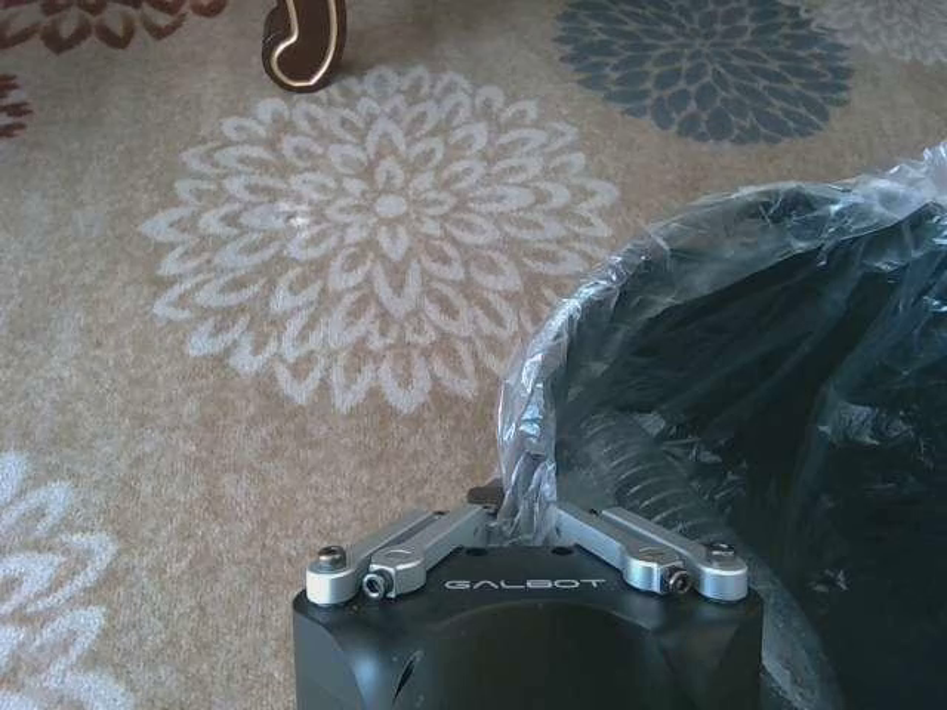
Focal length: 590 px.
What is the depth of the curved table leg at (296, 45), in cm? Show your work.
Real span ~ 8.6 cm
Edge pixels: (262, 45), (344, 45)
Apparent span = 344 - 262 = 82 px
Distance from the camera = focal length * real span / apparent span = 590 * 8.6 / 82 = 61.9 cm
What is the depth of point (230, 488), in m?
0.422
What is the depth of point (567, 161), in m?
0.616
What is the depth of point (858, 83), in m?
0.717
